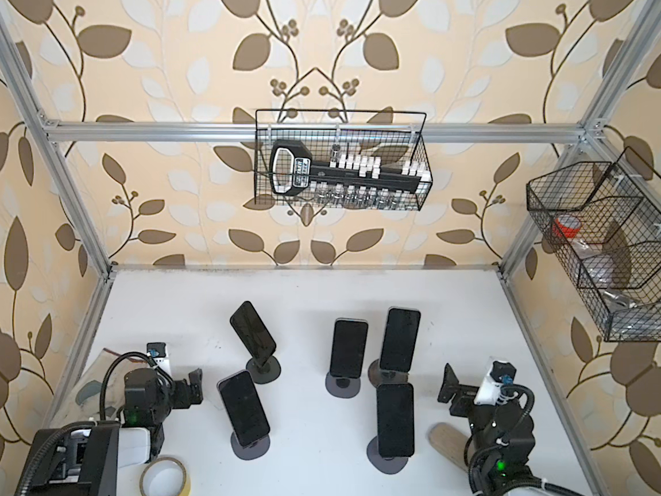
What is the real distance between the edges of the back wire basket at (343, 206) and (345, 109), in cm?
21.7
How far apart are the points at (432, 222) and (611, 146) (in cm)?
39.4
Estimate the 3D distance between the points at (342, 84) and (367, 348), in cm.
54.9
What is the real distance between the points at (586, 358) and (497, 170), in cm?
48.3
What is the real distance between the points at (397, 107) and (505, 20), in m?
0.229
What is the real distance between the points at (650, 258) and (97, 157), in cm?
114.6
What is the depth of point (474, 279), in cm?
120.6
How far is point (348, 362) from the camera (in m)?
0.921
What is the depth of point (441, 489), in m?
0.862
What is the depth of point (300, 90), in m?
0.877
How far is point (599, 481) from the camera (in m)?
0.895
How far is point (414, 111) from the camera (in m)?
0.891
